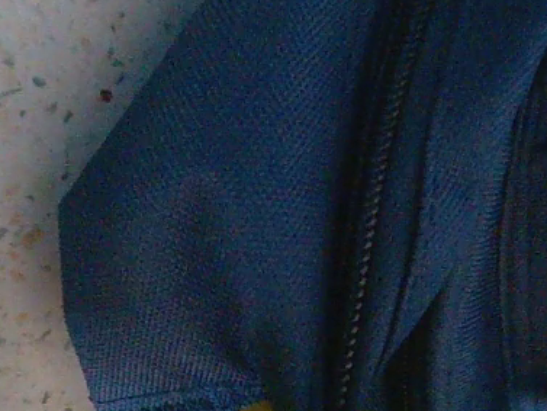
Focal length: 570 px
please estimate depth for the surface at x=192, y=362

Maybe 9 centimeters.

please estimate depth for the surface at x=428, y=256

Maybe 9 centimeters.

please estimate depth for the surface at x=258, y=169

Maybe 8 centimeters.

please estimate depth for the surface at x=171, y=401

Maybe 9 centimeters.

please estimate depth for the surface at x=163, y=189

Maybe 9 centimeters.

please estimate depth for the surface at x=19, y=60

Maybe 9 centimeters.

